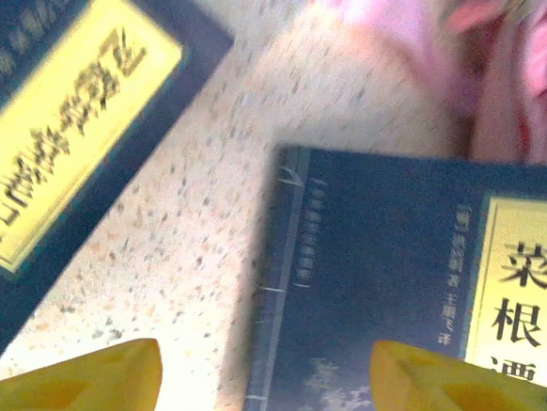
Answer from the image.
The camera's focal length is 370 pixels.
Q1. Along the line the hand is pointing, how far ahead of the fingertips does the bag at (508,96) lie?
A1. 13.6 cm.

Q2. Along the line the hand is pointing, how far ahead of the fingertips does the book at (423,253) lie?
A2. 6.2 cm.

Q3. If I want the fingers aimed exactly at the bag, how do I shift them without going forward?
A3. 12.8 cm to the right / 4.7 cm up.

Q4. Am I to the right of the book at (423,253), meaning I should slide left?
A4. Nope.

